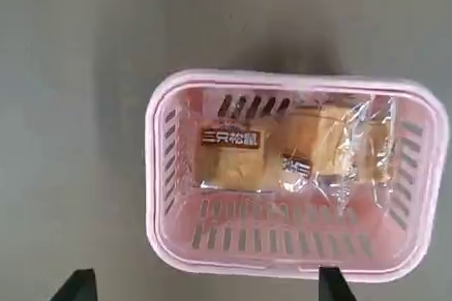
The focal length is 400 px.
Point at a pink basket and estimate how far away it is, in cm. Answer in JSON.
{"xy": [203, 231], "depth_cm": 45.5}
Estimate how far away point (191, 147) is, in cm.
47.1
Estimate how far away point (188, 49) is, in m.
0.50
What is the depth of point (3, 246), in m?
0.58
